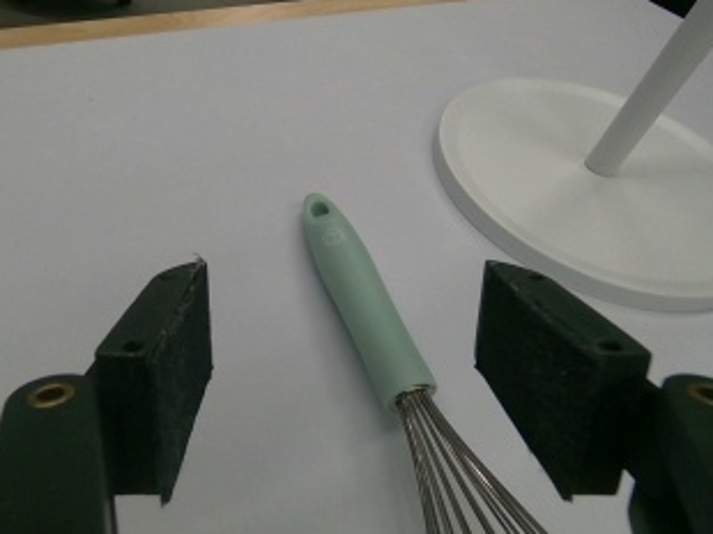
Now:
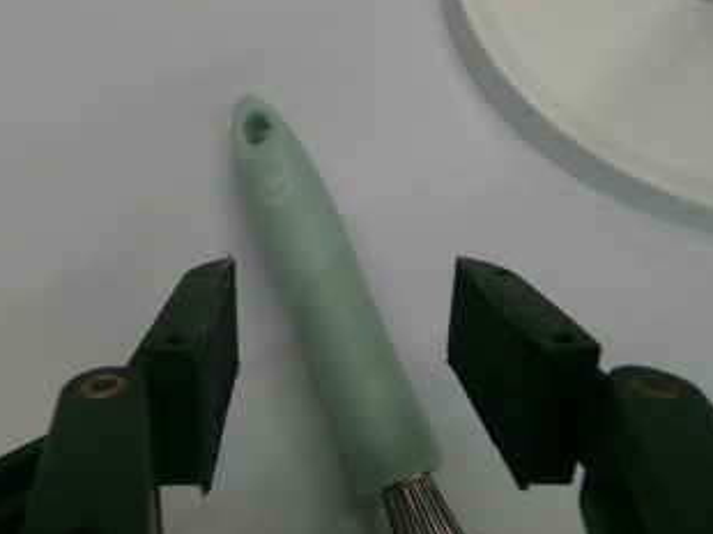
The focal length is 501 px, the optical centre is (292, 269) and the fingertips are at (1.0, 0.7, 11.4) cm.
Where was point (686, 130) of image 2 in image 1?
[590, 241]
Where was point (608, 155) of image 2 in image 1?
[542, 250]
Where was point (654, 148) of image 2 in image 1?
[571, 249]
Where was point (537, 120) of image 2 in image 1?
[496, 228]
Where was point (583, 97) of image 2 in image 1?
[524, 218]
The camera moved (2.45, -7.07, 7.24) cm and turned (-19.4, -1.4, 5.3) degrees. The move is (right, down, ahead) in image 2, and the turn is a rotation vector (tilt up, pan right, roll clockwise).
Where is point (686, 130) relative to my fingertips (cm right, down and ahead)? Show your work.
In image 1: (590, 241)
Lens distortion: small
Without the rotation = (590, 241) rotated by (19.4, 1.4, -5.3) degrees = (623, 26)
Shift in y = 26 - 130 = -104 px
Pixels from centre = 26 - 269 = -243 px
Depth = (focal length · move down - pixels from centre · move ahead) / shift = (501 · (-7.07) - (-243) · 7.24) / (-104) = (-3542.07 - (-1759.32)) / (-104) = -1782.75 / (-104) = 17.1 cm
Right of the camera ≈ 13.6 cm
Down from the camera ≈ -4.8 cm
From the fingertips = (right, down, depth) - fingertips = (13.6, -4.8, 17.1) - (1.0, 0.7, 11.4) = (12.6, -5.5, 5.7) cm
Would closing now pinch that exact spot? no
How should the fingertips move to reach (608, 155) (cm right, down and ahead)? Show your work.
In image 1: (542, 250)
Lens distortion: small
Without the rotation = (542, 250) rotated by (19.4, 1.4, -5.3) degrees = (568, 43)
Shift in y = 43 - 155 = -112 px
Pixels from centre = 43 - 269 = -226 px
Depth = (focal length · move down - pixels from centre · move ahead) / shift = (501 · (-7.07) - (-226) · 7.24) / (-112) = (-3542.07 - (-1636.24)) / (-112) = -1905.83 / (-112) = 17.0 cm
Right of the camera = (x - centre x) · depth / focal length = (608 - 292) · 17.0 / 501 = 10.7 cm
Down from the camera = (y - centre y) · depth / focal length = (155 - 269) · 17.0 / 501 = -3.9 cm
From the fingertips = (right, down, depth) - fingertips = (10.7, -3.9, 17.0) - (1.0, 0.7, 11.4) = (9.7, -4.6, 5.6) cm
Would closing now pinch that exact spot? no
